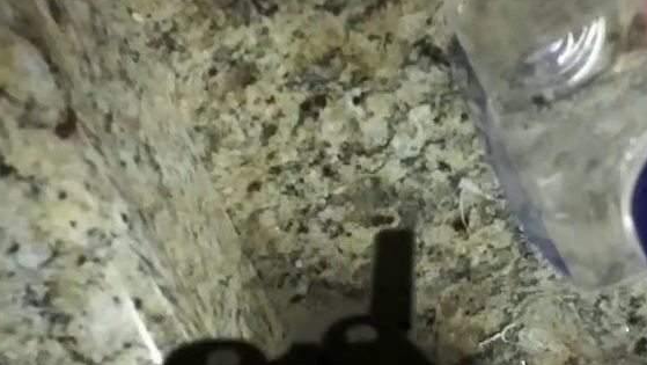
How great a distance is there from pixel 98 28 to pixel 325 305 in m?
0.13

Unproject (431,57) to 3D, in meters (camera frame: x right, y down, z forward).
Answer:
(0.038, -0.044, 0.295)

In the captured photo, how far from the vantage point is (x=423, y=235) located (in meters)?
0.32

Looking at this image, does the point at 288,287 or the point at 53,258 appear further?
the point at 288,287

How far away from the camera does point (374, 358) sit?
0.12 metres

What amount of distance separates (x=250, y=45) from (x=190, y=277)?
0.08 metres

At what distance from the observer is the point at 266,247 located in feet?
1.07

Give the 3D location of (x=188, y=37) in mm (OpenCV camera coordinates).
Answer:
(-45, -49, 298)

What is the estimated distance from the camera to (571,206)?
0.16 meters

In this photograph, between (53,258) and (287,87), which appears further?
(287,87)

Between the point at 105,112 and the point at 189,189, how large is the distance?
5.2cm

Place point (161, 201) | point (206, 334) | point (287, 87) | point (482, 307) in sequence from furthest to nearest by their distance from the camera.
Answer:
point (482, 307), point (287, 87), point (161, 201), point (206, 334)

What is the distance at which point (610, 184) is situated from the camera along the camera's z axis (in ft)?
0.49

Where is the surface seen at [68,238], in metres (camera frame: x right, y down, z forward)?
(-0.056, 0.012, 0.199)

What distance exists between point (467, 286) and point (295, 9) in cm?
12.4

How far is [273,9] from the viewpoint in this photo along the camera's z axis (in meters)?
0.29

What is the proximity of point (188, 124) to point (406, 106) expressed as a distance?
77 millimetres

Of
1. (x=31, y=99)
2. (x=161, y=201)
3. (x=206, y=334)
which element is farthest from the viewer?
(x=161, y=201)

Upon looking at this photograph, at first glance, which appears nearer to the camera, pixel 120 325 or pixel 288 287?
pixel 120 325

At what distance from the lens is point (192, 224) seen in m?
0.28

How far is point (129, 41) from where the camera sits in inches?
11.23

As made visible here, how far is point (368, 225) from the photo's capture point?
0.32m
